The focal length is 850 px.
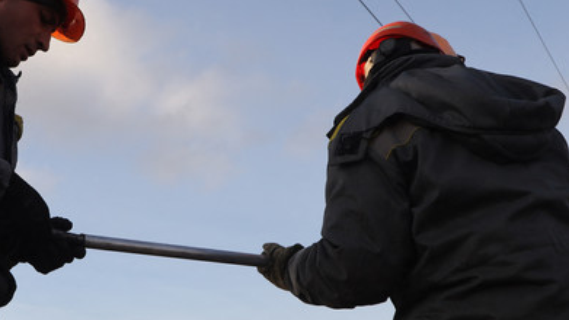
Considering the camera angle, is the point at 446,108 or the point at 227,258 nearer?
the point at 446,108

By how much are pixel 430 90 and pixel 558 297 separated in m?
0.74

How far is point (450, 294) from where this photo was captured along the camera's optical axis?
8.44 ft

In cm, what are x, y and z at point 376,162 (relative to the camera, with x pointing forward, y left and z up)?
(272, -29, -1)

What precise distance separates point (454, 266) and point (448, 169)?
0.30 meters

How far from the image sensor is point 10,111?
3039 mm

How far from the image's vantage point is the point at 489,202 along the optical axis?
2623 millimetres

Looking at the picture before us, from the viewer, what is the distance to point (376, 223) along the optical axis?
265 cm

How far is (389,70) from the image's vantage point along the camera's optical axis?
2976 millimetres

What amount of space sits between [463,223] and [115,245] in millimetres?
1379

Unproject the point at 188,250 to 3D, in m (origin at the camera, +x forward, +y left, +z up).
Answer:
(3.57, 0.41, -0.38)

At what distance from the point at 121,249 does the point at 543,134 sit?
1.62 m

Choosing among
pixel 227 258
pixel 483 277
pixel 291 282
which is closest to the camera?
pixel 483 277

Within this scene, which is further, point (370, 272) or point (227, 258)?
point (227, 258)

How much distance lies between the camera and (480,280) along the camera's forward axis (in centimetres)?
253

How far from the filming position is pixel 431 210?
8.63ft

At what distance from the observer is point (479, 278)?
2.53 m

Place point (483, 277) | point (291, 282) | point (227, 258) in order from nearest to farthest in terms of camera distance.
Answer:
point (483, 277) → point (291, 282) → point (227, 258)

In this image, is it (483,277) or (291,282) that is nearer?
(483,277)

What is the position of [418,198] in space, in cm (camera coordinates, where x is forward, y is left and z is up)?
(268, -42, -12)

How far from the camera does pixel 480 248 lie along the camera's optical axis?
256 centimetres

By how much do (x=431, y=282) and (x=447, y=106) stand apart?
56 cm

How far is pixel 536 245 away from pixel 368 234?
0.50 metres
